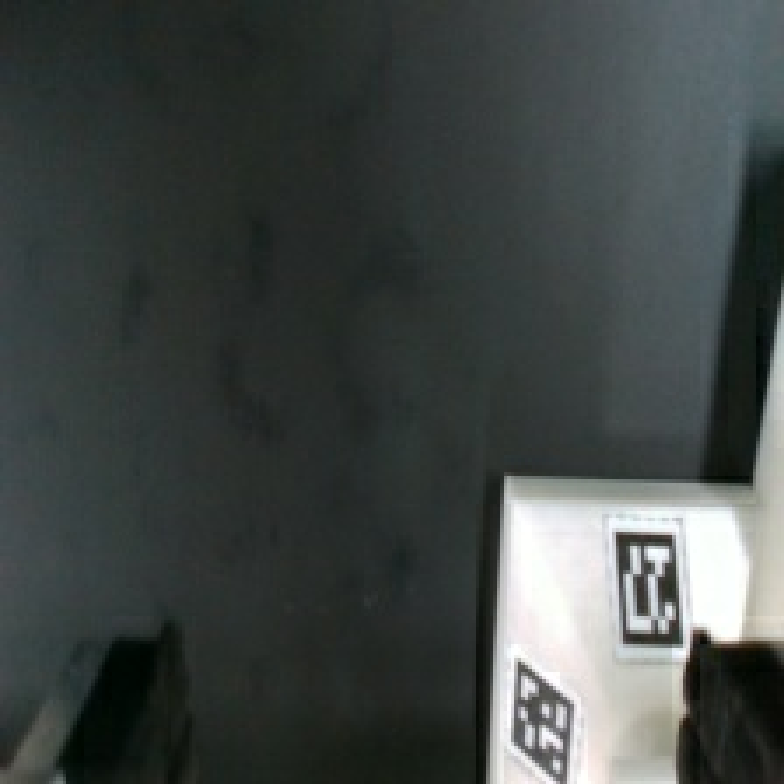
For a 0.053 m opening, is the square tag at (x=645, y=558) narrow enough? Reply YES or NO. YES.
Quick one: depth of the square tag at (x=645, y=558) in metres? 0.178
